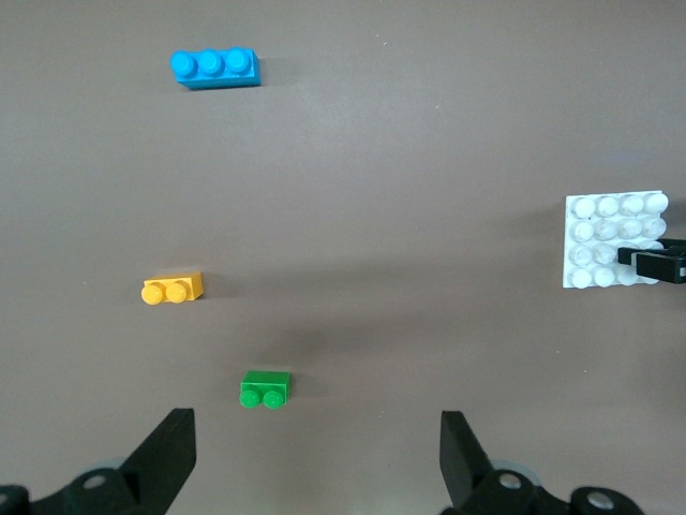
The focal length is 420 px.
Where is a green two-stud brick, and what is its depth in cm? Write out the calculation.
Position in the image: (265, 390)
Opposite edges: (240, 388), (289, 390)
Apparent size = √((289 − 240)² + (390 − 388)²) = 49 px
Actual size ≈ 6.5 cm
Depth = focal length × actual size ÷ apparent size = 420 × 6.5 ÷ 49 = 55.7 cm
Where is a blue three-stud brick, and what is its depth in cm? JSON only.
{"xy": [213, 68], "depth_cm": 47.7}
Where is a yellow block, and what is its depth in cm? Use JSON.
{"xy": [172, 290], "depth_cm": 52.6}
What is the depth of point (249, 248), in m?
0.566
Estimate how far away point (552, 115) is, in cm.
53.6
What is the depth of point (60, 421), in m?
0.611
